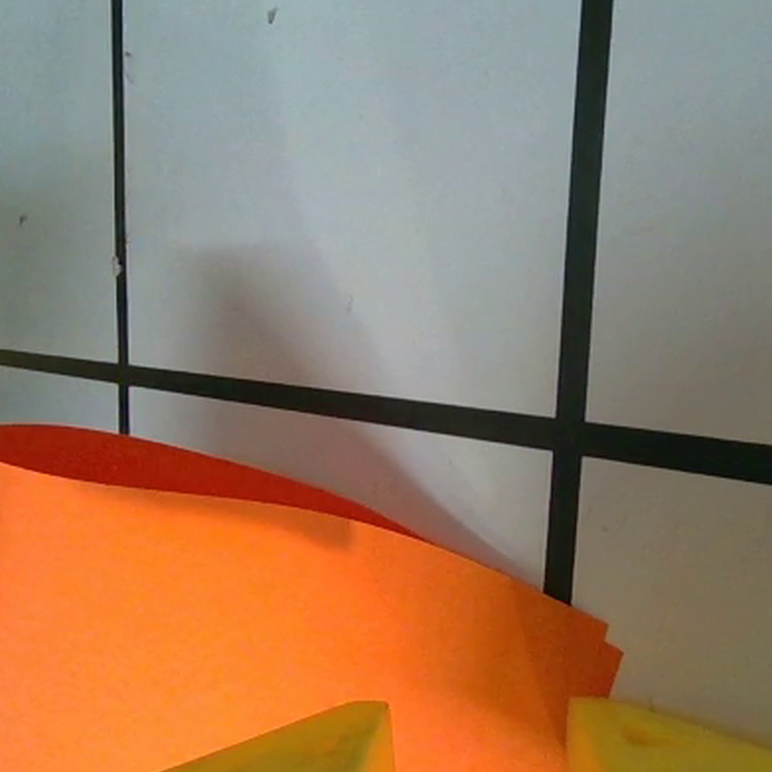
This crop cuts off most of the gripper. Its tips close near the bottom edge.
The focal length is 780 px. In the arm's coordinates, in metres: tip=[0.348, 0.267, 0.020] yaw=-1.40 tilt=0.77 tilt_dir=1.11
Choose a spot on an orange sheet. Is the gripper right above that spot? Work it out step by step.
Orange sheet: pixel (166, 605)
Spot straight below the gripper: (501, 726)
Error right in the image ~ -0.038 m
Error up in the image ~ 0.015 m
Image right, in the arm's axes = (cos(yaw), sin(yaw)) = (cos(-1.40), sin(-1.40)) = (0.170, -0.985)
Image up, in the arm's axes = (-sin(yaw), cos(yaw)) = (0.985, 0.170)
Move = error right * image right + error up * image up = -0.038 * (0.170, -0.985) + 0.015 * (0.985, 0.170) = (0.008, 0.040) m
New position = tip + move = (0.348, 0.267) + (0.008, 0.040) = (0.356, 0.307) m
Distance to move = sqrt(0.008**2 + 0.040**2) = 0.041 m
Lined up (within 0.02 m)? 0.041 >= 0.02, so no
